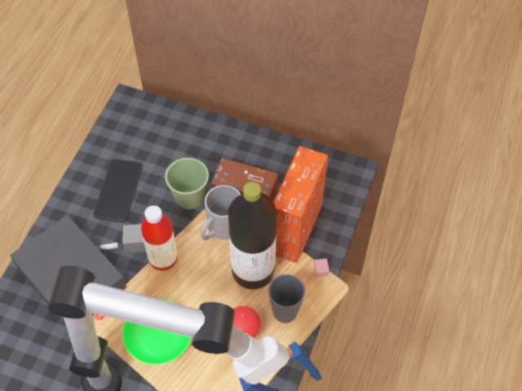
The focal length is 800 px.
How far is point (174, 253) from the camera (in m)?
1.62
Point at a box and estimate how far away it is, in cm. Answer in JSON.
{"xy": [299, 202], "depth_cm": 150.5}
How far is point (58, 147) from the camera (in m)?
2.76
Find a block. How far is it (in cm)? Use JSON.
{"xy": [321, 268], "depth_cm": 162.3}
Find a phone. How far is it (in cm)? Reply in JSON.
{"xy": [118, 191], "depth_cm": 173.3}
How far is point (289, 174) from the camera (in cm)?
153.7
